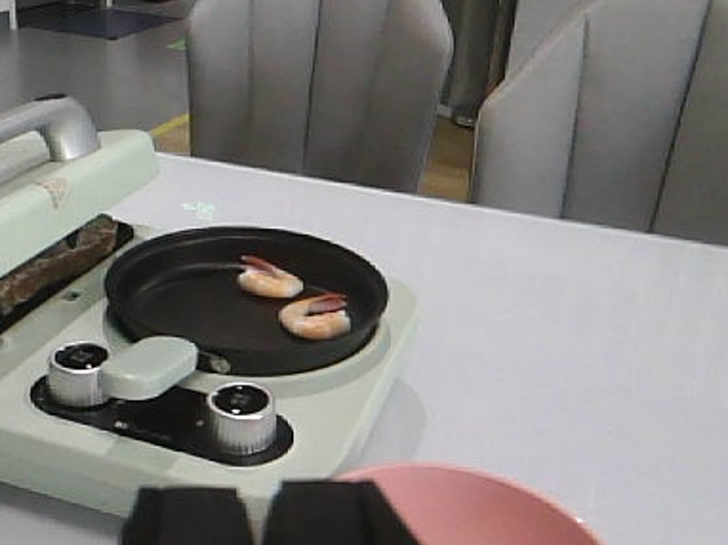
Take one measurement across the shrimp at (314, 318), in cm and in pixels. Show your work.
Real size ~ 3.7 cm
Edge pixels: (282, 324), (345, 313)
Size in the image = sqrt((345 - 282)**2 + (324 - 313)**2) = 64 px
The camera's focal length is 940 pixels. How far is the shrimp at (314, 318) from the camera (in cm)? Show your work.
Distance from the camera = focal length * real size / size in the image = 940 * 3.7 / 64 = 54.3 cm
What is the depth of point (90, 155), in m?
0.559
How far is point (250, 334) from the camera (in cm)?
53.1
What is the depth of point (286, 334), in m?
0.534
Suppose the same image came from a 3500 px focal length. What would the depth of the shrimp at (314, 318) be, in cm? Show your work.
Distance from the camera = focal length * real size / size in the image = 3500 * 3.7 / 64 = 202.3 cm
